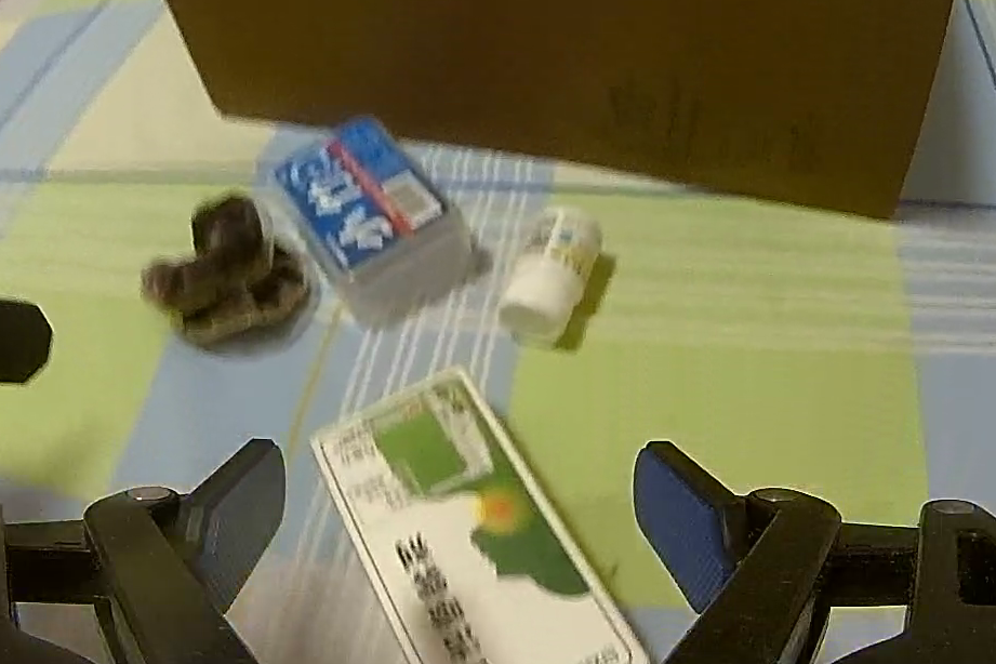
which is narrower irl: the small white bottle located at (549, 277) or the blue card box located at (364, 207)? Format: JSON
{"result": "small white bottle"}
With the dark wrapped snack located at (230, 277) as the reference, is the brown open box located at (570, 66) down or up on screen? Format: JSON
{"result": "up"}
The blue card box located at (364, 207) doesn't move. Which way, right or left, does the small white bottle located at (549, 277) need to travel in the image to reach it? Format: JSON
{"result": "left"}
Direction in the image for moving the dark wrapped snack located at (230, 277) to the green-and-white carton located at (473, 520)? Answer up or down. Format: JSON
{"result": "down"}
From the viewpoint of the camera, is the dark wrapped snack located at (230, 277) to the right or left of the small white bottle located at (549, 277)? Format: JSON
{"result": "left"}
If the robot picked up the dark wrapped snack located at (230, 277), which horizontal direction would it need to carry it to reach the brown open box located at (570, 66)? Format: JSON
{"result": "right"}
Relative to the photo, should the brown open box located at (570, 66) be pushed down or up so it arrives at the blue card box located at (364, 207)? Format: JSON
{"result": "down"}
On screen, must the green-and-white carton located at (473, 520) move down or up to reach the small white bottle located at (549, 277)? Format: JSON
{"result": "up"}
